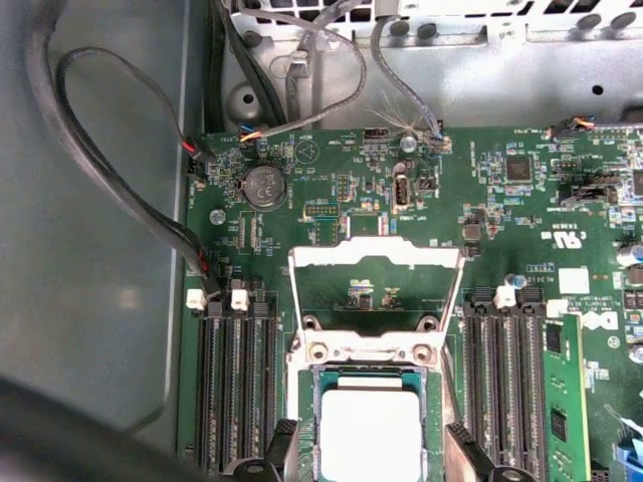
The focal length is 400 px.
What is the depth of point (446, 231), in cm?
18.8
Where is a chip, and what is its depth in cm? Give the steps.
Location: (559, 421)
Endpoints: (559, 412), (559, 438)
Size in pixels = 438 − 412 = 26 px
Physical size ≈ 1.1 cm
Depth = focal length × physical size ÷ size in pixels = 400 × 1.1 ÷ 26 = 16.9 cm
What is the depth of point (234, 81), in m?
0.222
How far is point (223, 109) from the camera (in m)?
0.222
